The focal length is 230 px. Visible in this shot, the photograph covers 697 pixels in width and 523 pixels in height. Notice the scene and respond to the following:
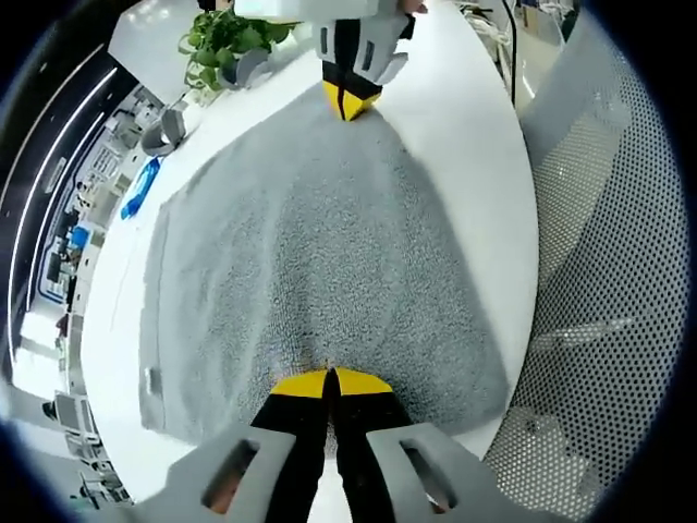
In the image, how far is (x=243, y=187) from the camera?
0.201m

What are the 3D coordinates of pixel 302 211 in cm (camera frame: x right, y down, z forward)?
(-2.7, -3.7, 15.8)

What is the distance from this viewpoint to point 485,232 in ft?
0.383

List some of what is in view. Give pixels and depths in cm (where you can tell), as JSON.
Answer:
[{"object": "grey towel", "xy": [316, 240], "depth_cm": 14.5}, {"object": "desk", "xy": [468, 131], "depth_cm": 14.5}, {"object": "perforated metal panel", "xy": [610, 283]}]

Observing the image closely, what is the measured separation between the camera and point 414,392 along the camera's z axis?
95mm

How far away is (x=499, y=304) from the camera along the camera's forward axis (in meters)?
0.101

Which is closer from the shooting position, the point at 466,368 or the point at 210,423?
the point at 466,368

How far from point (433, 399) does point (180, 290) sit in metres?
0.229

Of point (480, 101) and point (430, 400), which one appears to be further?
point (480, 101)

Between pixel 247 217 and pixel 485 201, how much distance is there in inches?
7.13

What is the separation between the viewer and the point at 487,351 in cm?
9.1

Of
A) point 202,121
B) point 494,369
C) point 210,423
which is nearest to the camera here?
point 494,369

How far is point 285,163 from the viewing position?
0.189 meters

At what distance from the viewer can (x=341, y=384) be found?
8.8 centimetres

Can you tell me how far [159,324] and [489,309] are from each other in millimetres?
289

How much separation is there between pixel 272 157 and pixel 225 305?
0.145 m

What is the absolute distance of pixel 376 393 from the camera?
80 mm

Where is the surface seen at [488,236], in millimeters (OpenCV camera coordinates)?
(88, -16, 115)
